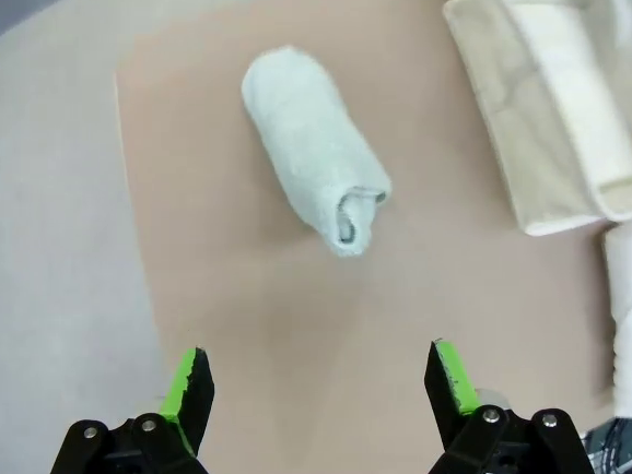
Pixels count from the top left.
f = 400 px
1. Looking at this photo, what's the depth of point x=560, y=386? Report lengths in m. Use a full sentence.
The range from the camera to point x=560, y=386 is 0.375 meters.
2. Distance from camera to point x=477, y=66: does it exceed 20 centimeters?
Yes
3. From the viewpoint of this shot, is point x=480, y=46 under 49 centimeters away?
Yes
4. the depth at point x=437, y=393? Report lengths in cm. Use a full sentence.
The distance from the camera to point x=437, y=393 is 12.0 centimeters.
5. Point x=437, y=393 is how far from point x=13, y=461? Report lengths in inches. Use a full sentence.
Measured in 3D, the distance from point x=13, y=461 to point x=437, y=393 is 66.6 inches.
